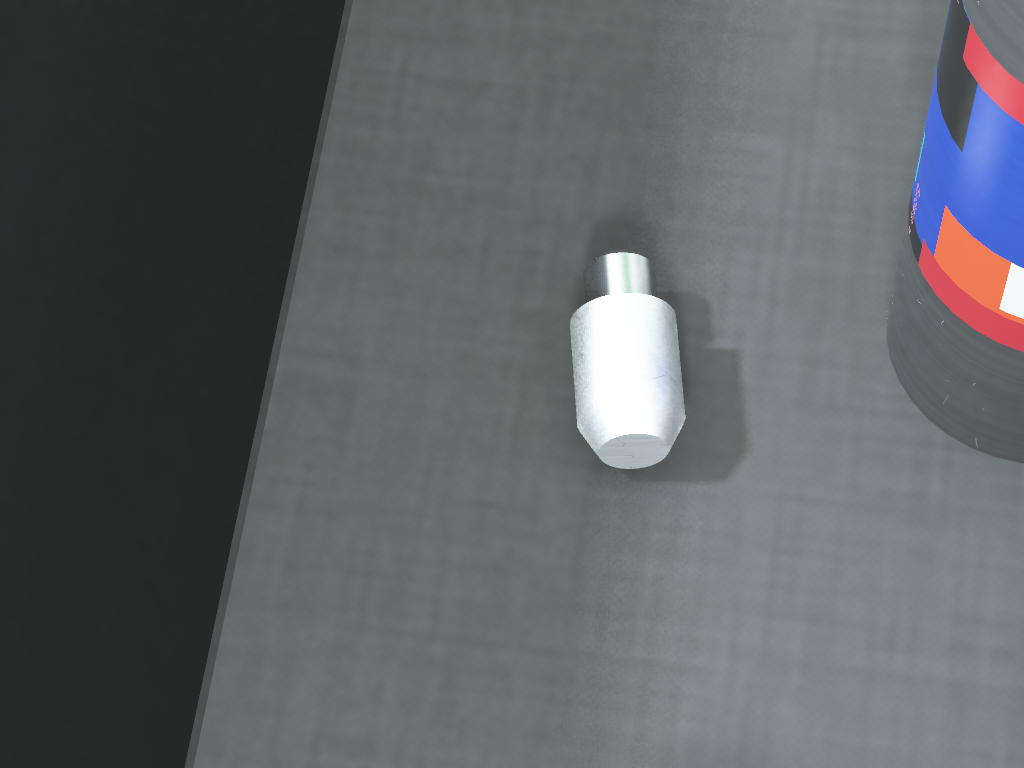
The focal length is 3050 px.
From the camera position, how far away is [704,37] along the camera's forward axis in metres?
0.662

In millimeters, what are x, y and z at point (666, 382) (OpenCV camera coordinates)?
(30, 0, 595)

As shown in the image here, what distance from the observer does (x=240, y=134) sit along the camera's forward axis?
0.901 meters

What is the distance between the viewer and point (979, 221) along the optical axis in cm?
55.1

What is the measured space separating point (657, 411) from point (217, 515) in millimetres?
374

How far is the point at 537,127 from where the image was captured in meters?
0.650

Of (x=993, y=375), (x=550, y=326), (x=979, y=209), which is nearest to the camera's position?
(x=979, y=209)

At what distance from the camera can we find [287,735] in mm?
577

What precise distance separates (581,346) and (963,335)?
0.075m

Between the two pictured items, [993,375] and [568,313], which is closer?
[993,375]

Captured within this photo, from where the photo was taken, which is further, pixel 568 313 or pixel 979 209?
pixel 568 313

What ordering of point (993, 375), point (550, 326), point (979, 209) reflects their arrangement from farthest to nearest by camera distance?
point (550, 326) → point (993, 375) → point (979, 209)

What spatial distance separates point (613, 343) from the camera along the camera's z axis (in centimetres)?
59.7

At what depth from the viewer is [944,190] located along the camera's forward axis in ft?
1.829

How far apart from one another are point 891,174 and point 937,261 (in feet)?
0.240

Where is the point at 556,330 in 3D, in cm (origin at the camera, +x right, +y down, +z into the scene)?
(0.9, -1.1, 62.3)

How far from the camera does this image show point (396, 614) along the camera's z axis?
0.590 meters

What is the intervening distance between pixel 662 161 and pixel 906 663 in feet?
0.411

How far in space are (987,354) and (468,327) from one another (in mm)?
108

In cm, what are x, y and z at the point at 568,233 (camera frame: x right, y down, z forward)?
(1.2, -3.1, 63.6)

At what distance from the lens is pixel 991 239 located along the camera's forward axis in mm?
552

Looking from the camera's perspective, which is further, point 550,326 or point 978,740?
point 550,326

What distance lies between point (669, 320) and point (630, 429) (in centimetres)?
2.7
